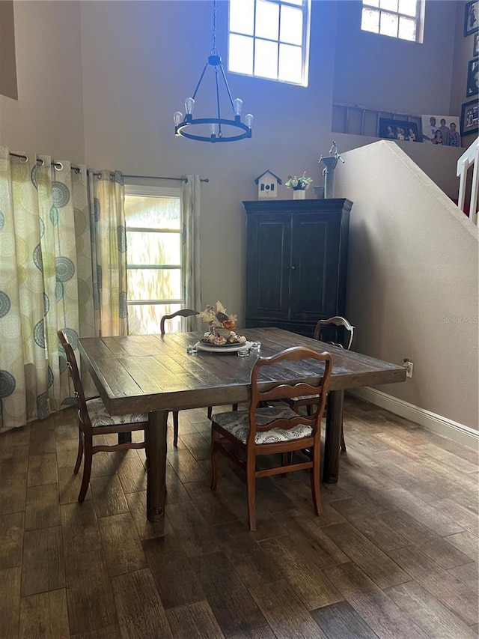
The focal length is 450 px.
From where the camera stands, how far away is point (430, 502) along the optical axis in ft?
8.49

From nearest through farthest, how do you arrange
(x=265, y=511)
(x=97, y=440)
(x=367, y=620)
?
(x=367, y=620), (x=265, y=511), (x=97, y=440)

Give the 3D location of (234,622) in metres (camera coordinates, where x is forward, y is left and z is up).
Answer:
(1.71, 0.02, -1.14)

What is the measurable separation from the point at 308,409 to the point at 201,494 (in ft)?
3.38

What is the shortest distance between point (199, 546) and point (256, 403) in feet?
2.38

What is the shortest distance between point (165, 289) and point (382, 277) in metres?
2.15

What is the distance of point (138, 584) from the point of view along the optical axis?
1.89m

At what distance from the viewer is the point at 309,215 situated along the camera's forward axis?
439 cm

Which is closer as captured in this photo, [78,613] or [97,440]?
[78,613]

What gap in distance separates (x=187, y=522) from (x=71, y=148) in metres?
3.33

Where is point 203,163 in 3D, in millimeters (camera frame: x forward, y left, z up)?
(4648, 372, 1593)

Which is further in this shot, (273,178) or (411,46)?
(411,46)

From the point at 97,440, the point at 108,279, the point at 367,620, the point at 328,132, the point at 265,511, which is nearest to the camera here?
the point at 367,620

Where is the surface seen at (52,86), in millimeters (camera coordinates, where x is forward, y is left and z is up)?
(3846, 1587, 1971)

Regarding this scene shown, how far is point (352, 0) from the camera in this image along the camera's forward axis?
215 inches

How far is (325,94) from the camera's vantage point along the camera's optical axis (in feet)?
16.6

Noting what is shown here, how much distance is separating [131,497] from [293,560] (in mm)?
1006

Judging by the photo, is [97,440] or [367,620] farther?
[97,440]

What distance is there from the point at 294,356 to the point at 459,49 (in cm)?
571

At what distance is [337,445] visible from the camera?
274 centimetres

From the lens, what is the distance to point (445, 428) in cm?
357

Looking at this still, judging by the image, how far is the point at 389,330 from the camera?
13.7 feet

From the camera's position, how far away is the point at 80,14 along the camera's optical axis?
4039 millimetres
